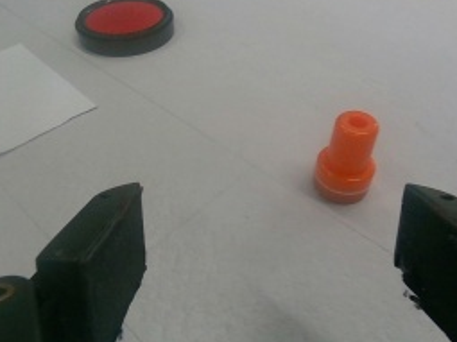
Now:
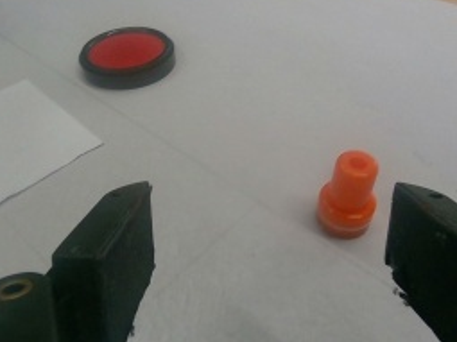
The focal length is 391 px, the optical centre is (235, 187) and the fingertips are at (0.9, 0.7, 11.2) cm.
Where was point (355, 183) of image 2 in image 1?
[355, 146]
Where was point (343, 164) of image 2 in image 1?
[342, 124]
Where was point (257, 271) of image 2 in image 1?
[250, 233]
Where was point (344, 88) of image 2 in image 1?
[346, 60]
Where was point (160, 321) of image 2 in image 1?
[148, 279]
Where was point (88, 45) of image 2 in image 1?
[85, 12]
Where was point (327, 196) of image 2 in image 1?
[325, 160]
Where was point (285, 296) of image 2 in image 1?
[279, 258]
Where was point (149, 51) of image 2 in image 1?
[147, 18]
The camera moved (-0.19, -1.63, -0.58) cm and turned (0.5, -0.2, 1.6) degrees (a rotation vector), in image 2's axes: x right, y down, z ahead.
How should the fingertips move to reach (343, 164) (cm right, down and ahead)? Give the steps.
In image 1: (342, 124)
Lens distortion: small
Without the rotation = (342, 124) rotated by (-0.5, 0.2, -1.6) degrees = (342, 124)
Disparity in y = 124 − 164 = -40 px
Pixels from centre = 124 − 187 = -63 px
Depth = (focal length × move down − pixels from centre × move ahead) ÷ disparity = (391 × (-1.63) − (-63) × (-0.58)) ÷ (-40) = (-637.33 − 36.54) ÷ (-40) = -673.87 ÷ (-40) = 16.8 cm
Right of the camera = (x − centre x) × depth ÷ focal length = (343 − 235) × 16.8 ÷ 391 = 4.6 cm
Down from the camera = (y − centre y) × depth ÷ focal length = (164 − 187) × 16.8 ÷ 391 = -1.0 cm
Offset = (right, down, depth) − fingertips = (4.6, -1.0, 16.8) − (0.9, 0.7, 11.2) = (3.7, -1.7, 5.6) cm
Is that point where the fingertips would close? no
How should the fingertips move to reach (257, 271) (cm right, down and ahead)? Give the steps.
In image 1: (250, 233)
Lens distortion: small
Without the rotation = (250, 233) rotated by (-0.5, 0.2, -1.6) degrees = (253, 236)
Disparity in y = 236 − 271 = -35 px
Pixels from centre = 236 − 187 = 49 px
Depth = (focal length × move down − pixels from centre × move ahead) ÷ disparity = (391 × (-1.63) − 49 × (-0.58)) ÷ (-35) = (-637.33 − (-28.42)) ÷ (-35) = -608.91 ÷ (-35) = 17.4 cm
Right of the camera = (x − centre x) × depth ÷ focal length = (257 − 235) × 17.4 ÷ 391 = 1.0 cm
Down from the camera = (y − centre y) × depth ÷ focal length = (271 − 187) × 17.4 ÷ 391 = 3.7 cm
Offset = (right, down, depth) − fingertips = (1.0, 3.7, 17.4) − (0.9, 0.7, 11.2) = (0.1, 3.0, 6.2) cm
Is that point where the fingertips would close? no
